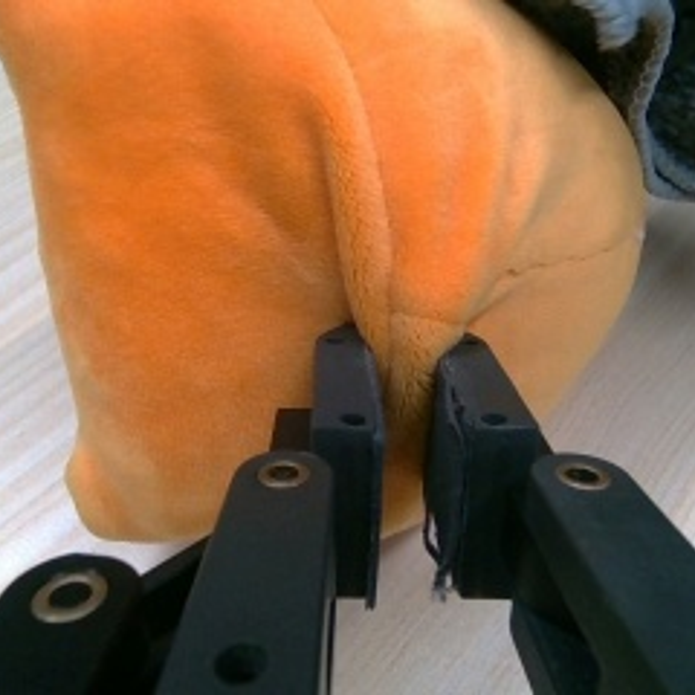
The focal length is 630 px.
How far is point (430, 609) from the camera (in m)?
0.143
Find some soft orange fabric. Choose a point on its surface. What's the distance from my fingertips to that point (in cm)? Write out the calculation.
Where the fingertips would meet: pixel (399, 383), depth ≈ 11.2 cm
Soft orange fabric: pixel (317, 166), depth ≈ 8.8 cm
Ahead = object depth - fingertip depth = 8.8 - 11.2 = -2.4 cm
Right of the fingertips ≈ -1.4 cm
Down from the fingertips ≈ -3.2 cm
Straight-line distance = √(ahead² + right² + down²) = √((-2.4)² + (-1.4)² + (-3.2)²) = 4.2 cm
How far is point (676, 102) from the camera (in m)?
0.145
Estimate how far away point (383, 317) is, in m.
0.092
